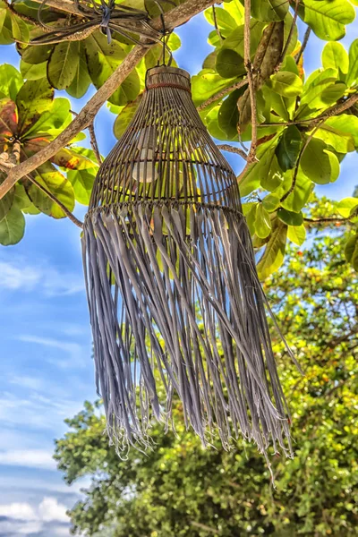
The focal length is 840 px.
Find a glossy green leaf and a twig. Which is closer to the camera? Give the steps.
Glossy green leaf: at (273, 251), depth ~ 230.1 cm
Twig: at (298, 163), depth ~ 194.2 cm
Compare the depths: 194.2 < 230.1
Closer to the camera: twig
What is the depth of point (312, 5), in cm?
183.3
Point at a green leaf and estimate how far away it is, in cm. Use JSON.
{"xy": [108, 65], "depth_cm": 198.2}
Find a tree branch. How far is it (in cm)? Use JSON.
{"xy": [222, 94], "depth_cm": 191.6}
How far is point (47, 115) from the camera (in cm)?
207.1
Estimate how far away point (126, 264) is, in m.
1.435
